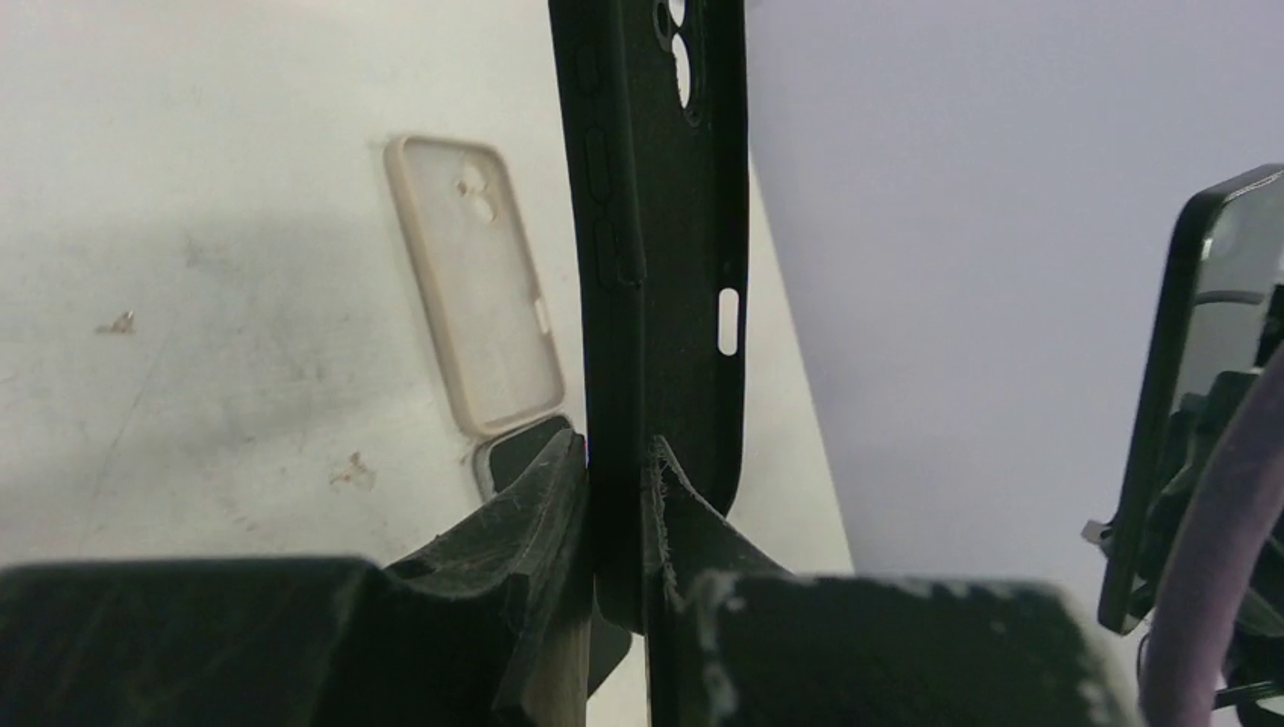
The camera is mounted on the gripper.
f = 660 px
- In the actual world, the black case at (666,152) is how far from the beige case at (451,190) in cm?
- 23 cm
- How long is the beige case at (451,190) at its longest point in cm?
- 15 cm
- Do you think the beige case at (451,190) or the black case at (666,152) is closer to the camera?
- the black case
